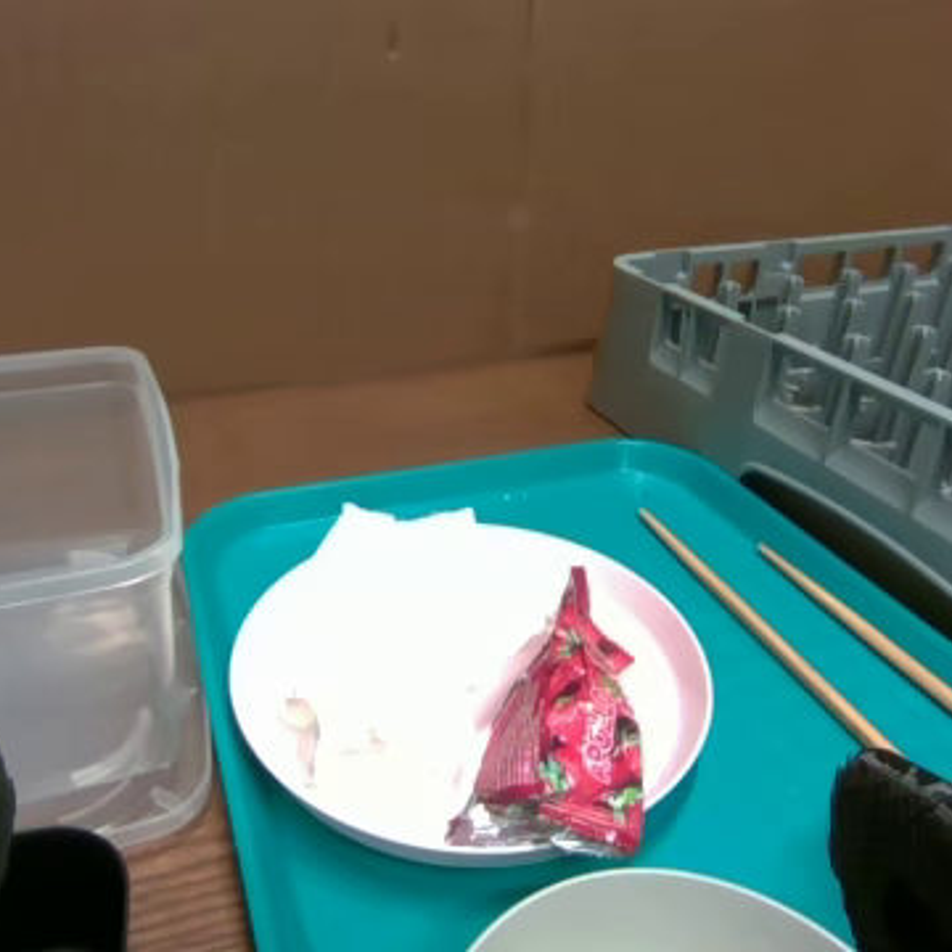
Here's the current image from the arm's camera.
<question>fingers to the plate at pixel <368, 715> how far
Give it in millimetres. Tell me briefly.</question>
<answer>Estimated at 245 mm.</answer>
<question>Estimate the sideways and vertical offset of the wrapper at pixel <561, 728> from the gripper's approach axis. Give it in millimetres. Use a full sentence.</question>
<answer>Move the gripper 44 mm to the right and 122 mm down.</answer>
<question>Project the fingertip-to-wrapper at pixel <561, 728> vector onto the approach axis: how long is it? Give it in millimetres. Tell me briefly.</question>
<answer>Roughly 142 mm ahead of the tips.</answer>
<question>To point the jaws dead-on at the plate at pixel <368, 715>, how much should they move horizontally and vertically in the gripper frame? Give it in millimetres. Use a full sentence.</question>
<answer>The gripper should go 22 mm to the left and 156 mm down.</answer>
